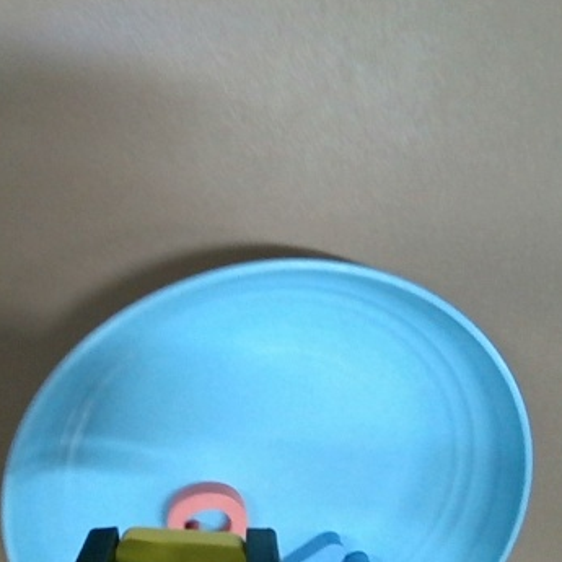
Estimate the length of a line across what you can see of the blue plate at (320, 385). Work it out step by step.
Actual size ~ 18.4 cm
Edges: (30, 409), (530, 467)
Size in pixels = sqrt((530 - 30)**2 + (467 - 409)**2) = 503 px
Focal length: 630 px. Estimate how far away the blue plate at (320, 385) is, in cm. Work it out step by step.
Depth = focal length * actual size / size in pixels = 630 * 18.4 / 503 = 23.0 cm
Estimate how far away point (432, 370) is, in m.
0.241
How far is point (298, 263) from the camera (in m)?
0.198
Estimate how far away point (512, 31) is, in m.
0.206
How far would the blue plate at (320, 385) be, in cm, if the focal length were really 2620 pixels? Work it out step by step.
Depth = focal length * actual size / size in pixels = 2620 * 18.4 / 503 = 95.8 cm
